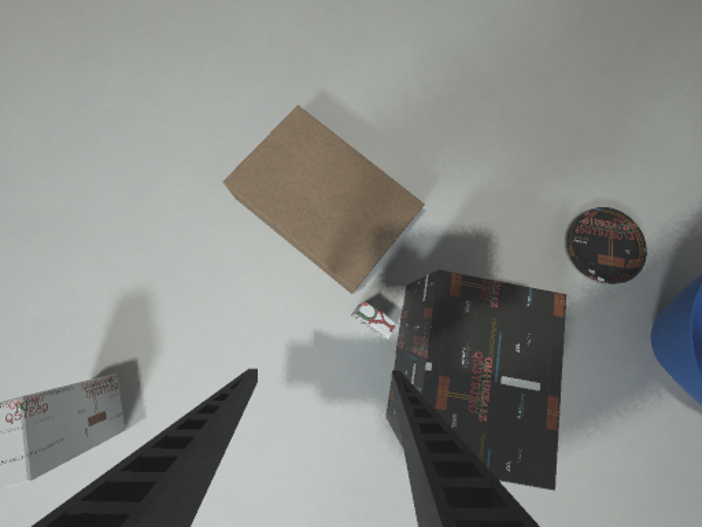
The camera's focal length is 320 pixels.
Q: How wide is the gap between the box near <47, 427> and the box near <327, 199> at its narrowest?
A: About 13 cm.
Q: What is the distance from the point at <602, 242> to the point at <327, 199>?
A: About 21 cm.
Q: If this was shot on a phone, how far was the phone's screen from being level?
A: About 11 degrees.
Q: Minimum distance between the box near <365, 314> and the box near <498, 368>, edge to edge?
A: About 1 cm.
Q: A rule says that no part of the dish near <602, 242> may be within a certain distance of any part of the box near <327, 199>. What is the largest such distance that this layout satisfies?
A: About 11 cm.
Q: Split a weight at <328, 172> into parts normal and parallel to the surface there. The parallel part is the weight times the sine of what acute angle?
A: About 0 degrees.
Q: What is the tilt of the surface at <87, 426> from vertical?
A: About 0 degrees.
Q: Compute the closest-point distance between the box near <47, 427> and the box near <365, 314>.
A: About 15 cm.
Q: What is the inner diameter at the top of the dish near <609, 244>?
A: About 5 cm.
